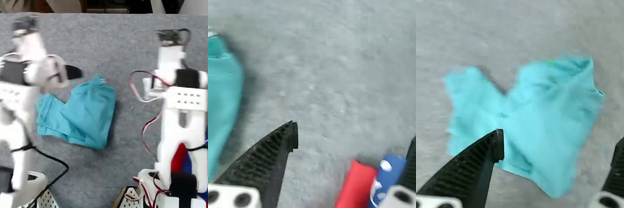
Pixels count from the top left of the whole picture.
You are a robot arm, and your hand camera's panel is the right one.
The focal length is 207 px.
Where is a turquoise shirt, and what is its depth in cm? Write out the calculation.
Location: (545, 109)
Edge pixels: (450, 133), (593, 125)
Apparent span = sqrt((593 - 450)**2 + (133 - 125)**2) = 143 px
Actual span ~ 20.0 cm
Distance = focal length * actual span / apparent span = 207 * 20.0 / 143 = 29.0 cm
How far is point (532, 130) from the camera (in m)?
0.268
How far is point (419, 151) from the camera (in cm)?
27.7
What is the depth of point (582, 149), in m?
0.304
